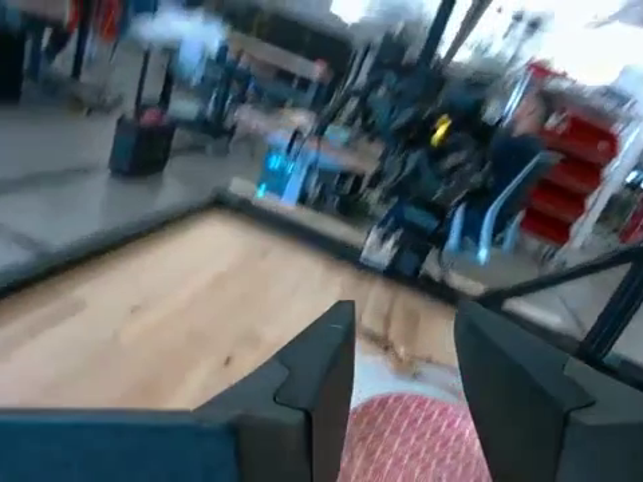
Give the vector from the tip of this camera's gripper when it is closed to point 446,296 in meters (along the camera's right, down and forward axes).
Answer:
(0.204, 0.079, 0.650)

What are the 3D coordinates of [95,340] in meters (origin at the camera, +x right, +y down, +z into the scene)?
(-0.206, 0.092, 0.417)

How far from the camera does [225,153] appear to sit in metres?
4.098

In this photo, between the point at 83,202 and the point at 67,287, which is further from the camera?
the point at 83,202

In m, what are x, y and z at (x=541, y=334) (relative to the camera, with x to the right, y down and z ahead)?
(0.408, 0.173, 0.763)

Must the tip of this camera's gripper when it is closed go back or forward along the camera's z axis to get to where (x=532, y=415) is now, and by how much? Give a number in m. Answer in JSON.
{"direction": "back", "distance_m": 0.043}

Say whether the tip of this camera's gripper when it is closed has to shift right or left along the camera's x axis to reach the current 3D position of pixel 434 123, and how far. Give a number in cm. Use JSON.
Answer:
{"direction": "right", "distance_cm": 14.0}

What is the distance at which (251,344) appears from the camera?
482 millimetres

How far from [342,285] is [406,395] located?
26.3 cm

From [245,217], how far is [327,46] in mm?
3514

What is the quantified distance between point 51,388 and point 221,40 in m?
4.041

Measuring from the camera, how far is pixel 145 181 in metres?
2.975

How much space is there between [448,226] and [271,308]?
340 millimetres

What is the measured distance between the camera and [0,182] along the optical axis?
2.305m

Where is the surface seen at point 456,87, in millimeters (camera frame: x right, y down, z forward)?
(192, -218, 600)

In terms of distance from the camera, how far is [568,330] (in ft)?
2.652

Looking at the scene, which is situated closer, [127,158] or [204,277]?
[204,277]

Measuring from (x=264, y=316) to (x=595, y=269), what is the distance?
0.565 m

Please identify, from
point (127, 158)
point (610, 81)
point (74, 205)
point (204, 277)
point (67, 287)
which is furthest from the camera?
point (610, 81)

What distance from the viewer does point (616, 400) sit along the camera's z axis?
0.056 meters

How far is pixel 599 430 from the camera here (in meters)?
0.049

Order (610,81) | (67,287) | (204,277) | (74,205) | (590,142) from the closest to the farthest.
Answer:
(67,287) → (204,277) → (74,205) → (590,142) → (610,81)

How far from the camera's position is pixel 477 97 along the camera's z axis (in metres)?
0.592

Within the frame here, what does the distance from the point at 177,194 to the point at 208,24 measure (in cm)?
188.3

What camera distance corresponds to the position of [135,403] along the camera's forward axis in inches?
14.41

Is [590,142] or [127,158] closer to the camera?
[127,158]

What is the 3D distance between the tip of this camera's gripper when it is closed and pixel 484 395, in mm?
28
